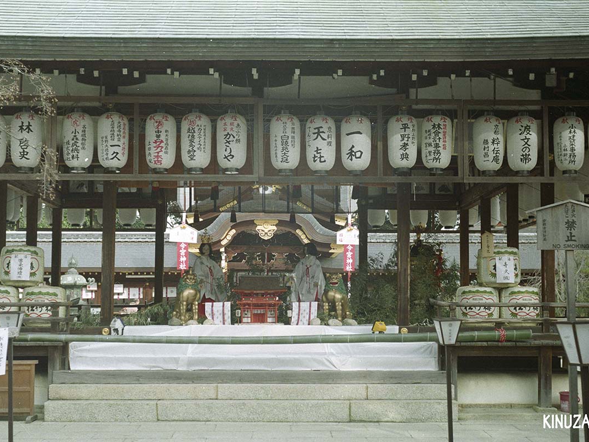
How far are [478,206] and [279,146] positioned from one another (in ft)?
28.5

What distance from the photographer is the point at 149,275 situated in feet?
83.7

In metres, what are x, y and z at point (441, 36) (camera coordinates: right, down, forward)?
(2.04, -2.56, 9.68)

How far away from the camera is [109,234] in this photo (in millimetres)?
10588

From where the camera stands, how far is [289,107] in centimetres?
1108

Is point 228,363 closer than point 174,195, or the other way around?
point 228,363

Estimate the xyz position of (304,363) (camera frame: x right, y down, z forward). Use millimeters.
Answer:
(141, 2027, 9883)

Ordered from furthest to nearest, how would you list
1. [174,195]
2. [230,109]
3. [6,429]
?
1. [174,195]
2. [230,109]
3. [6,429]

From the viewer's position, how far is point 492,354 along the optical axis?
1001 cm

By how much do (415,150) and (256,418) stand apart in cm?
444

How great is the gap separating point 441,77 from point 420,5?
172 centimetres

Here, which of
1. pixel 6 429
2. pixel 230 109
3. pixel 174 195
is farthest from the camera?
pixel 174 195

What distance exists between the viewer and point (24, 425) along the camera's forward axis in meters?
9.13

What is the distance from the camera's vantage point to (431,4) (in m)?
11.6

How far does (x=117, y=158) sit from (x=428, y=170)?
4.84 meters

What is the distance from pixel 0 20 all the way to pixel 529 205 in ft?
34.2

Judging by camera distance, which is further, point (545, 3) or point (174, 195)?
point (174, 195)

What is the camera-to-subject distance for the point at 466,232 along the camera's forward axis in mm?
15578

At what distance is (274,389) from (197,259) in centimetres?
406

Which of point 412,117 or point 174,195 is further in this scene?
point 174,195

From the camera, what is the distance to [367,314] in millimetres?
12354

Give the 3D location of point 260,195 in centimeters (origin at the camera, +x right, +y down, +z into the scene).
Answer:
(-91, -69, 1870)

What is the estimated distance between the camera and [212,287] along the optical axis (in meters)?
13.1
